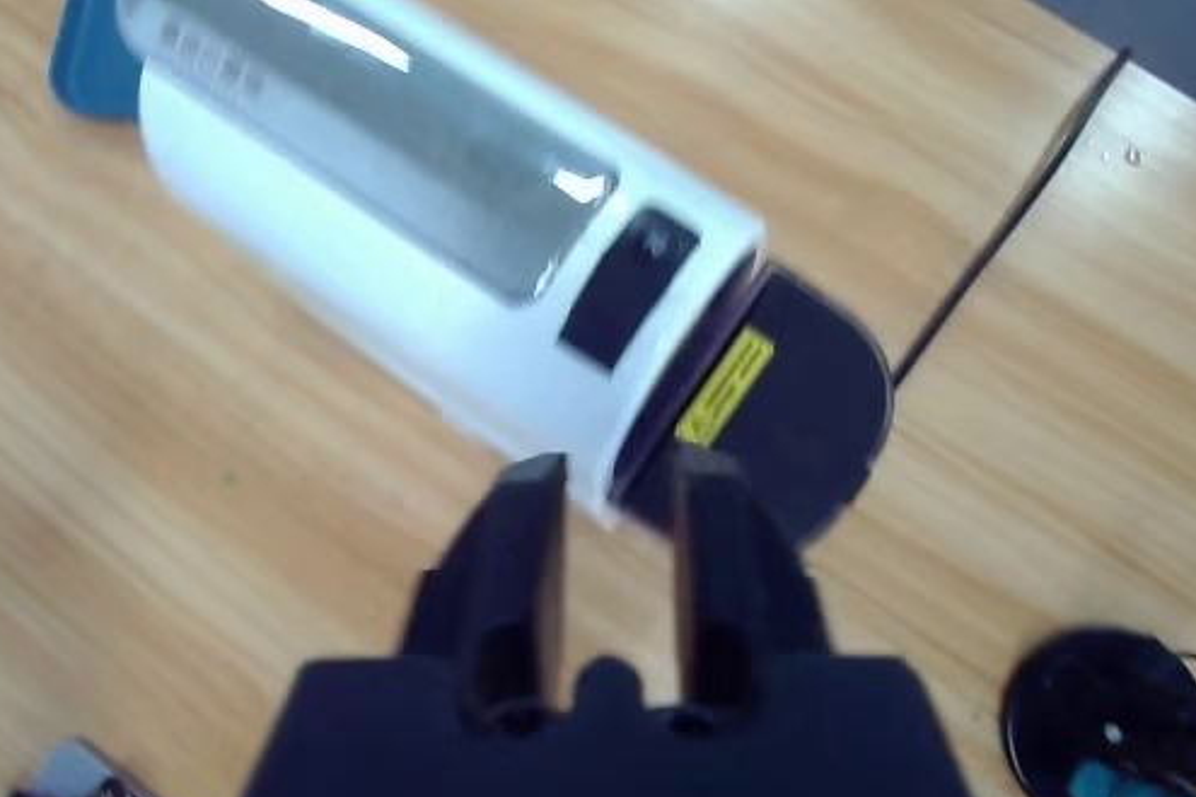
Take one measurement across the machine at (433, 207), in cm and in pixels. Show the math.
Actual size ≈ 28.2 cm
Edge pixels: (119, 4), (861, 485)
Size in the image = √((861 − 119)² + (485 − 4)²) = 884 px
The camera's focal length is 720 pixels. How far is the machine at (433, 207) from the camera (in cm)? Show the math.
Depth = focal length × actual size / size in the image = 720 × 28.2 / 884 = 23.0 cm
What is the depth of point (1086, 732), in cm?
37.5
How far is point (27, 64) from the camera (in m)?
0.462
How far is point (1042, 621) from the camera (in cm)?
39.9
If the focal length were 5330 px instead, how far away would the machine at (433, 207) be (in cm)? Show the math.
Depth = focal length × actual size / size in the image = 5330 × 28.2 / 884 = 170.0 cm
